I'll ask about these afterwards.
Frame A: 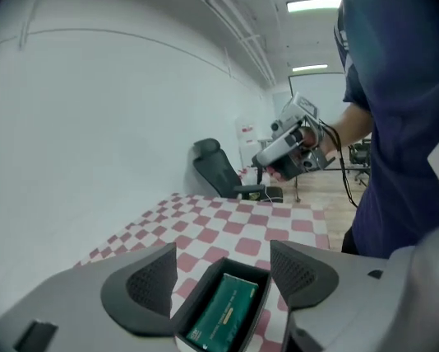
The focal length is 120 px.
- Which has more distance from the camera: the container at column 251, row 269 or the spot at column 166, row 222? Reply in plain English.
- The spot at column 166, row 222 is further away.
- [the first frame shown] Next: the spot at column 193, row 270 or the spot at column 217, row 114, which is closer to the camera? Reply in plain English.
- The spot at column 193, row 270, it seems.
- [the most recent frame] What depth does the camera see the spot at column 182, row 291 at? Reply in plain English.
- That's 27.4 cm.
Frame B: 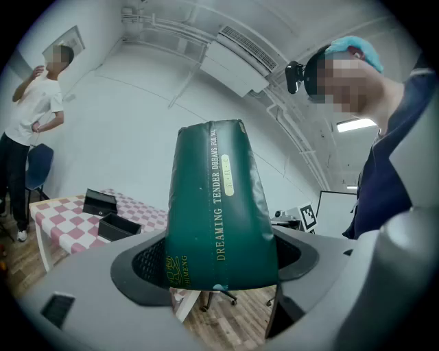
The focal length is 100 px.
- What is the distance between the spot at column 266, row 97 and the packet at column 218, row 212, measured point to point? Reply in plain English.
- About 245.0 cm, straight-line.
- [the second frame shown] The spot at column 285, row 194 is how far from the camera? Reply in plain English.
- Around 224.8 cm.
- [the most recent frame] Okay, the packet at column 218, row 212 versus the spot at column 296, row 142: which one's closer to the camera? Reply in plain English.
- The packet at column 218, row 212, it seems.
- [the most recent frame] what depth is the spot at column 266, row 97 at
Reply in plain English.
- It's 165.3 cm away.
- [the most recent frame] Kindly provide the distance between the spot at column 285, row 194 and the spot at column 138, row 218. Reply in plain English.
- Straight line: 276.1 cm.
